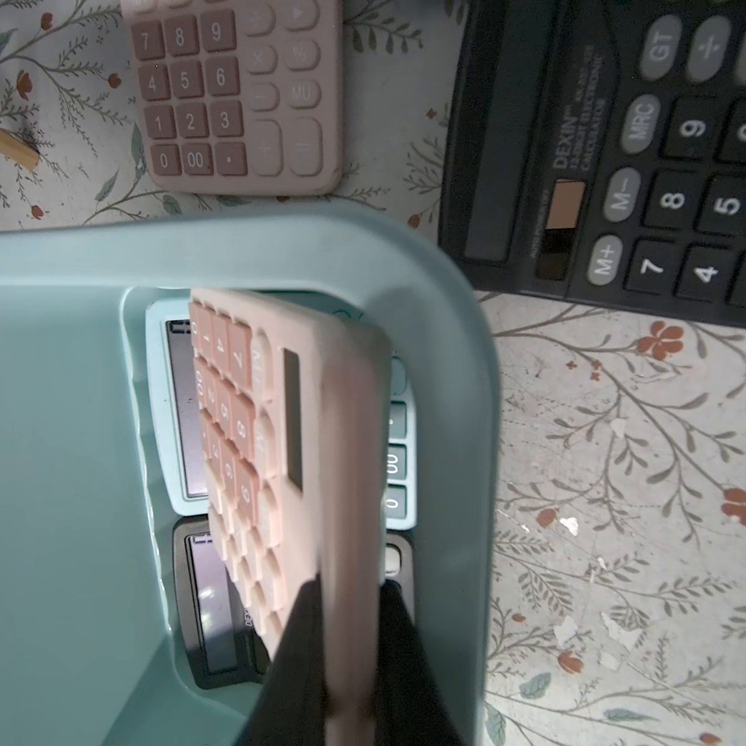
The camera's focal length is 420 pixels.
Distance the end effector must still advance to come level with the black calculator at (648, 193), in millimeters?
97 millimeters

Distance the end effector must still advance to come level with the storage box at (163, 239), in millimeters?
19 millimeters

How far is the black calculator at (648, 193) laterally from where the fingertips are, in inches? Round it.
Right: 4 inches

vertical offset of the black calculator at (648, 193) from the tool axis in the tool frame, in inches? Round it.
Up: 3 inches

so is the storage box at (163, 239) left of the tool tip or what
Yes

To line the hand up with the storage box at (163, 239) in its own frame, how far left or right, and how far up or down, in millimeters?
Left: 38 millimeters, up: 72 millimeters

